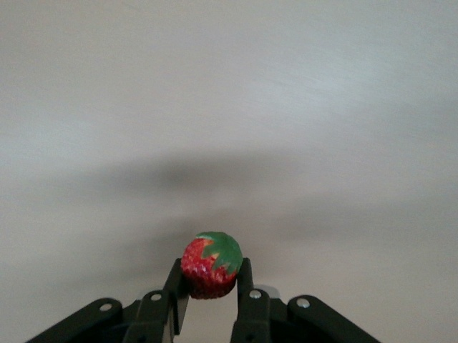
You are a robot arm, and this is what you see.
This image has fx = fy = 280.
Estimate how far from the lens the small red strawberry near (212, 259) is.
13.7 centimetres
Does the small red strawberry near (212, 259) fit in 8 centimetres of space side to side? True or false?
true
